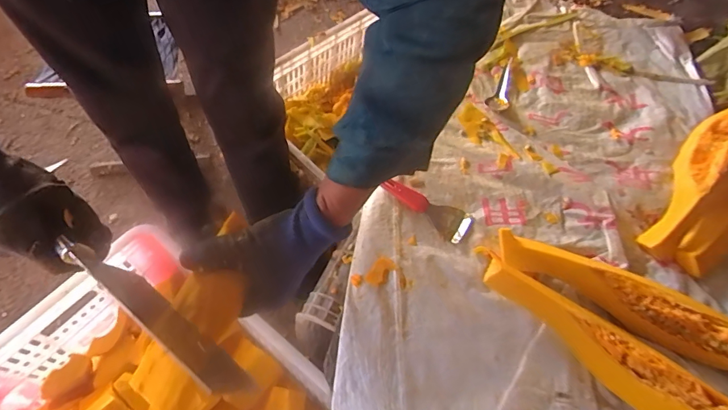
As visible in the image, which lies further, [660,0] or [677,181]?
[660,0]

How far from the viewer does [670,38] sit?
92.1 cm

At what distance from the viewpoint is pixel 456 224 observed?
64.9cm

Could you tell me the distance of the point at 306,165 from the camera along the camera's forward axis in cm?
77.4

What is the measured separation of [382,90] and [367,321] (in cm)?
34.8

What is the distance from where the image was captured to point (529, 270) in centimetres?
59.9

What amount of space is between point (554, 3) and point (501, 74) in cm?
30.6

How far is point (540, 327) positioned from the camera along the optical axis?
56.1 cm

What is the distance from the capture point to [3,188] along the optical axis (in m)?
0.325

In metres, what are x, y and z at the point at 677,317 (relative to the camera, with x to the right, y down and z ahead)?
(0.399, 0.142, 0.556)

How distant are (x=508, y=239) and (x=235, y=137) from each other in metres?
0.431

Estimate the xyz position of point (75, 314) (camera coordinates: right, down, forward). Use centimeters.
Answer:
(-48.5, 18.4, 66.1)

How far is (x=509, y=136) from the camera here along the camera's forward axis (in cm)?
74.4

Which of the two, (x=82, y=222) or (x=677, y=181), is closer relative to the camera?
(x=82, y=222)

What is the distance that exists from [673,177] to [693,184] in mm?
41

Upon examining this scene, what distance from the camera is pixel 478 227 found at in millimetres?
647

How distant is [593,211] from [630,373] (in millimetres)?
239

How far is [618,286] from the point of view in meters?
0.570

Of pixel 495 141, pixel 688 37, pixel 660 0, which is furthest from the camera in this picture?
pixel 660 0

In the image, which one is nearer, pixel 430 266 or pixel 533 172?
pixel 430 266

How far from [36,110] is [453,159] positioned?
120.1 centimetres

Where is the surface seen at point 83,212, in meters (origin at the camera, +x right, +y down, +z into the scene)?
(-0.255, 0.007, 0.354)

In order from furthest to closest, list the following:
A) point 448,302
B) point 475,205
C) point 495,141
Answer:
point 495,141
point 475,205
point 448,302
